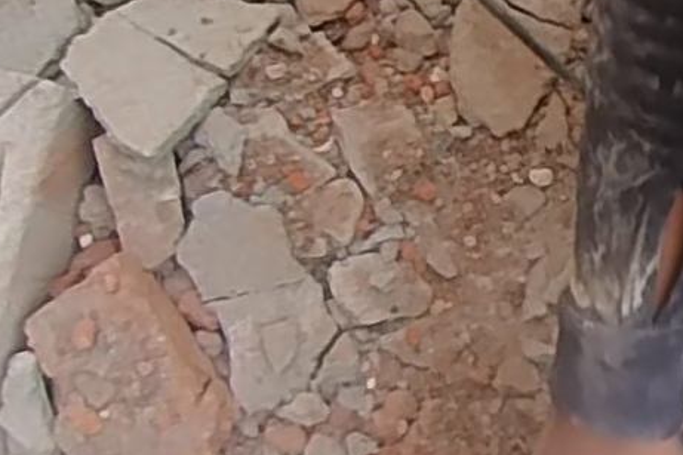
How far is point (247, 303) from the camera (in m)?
0.485
